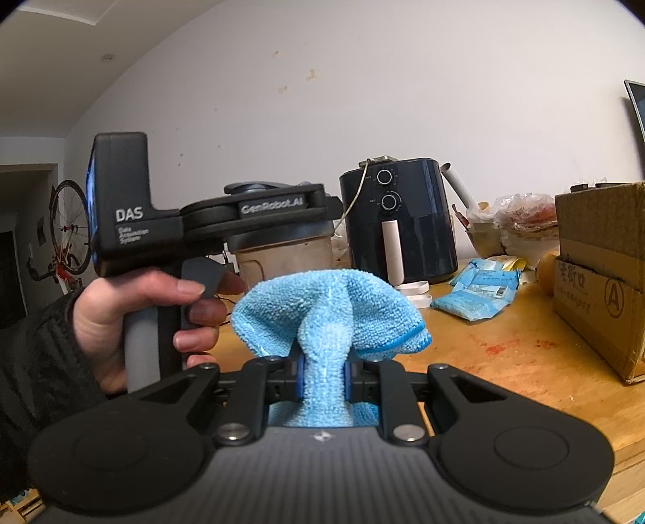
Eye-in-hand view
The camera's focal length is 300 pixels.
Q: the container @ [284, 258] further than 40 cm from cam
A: no
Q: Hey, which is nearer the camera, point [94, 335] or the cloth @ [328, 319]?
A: the cloth @ [328, 319]
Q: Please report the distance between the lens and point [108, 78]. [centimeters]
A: 146.7 cm
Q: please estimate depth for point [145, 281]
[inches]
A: 6.1 in
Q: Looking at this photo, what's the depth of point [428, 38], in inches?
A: 35.0 in
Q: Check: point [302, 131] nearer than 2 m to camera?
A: yes
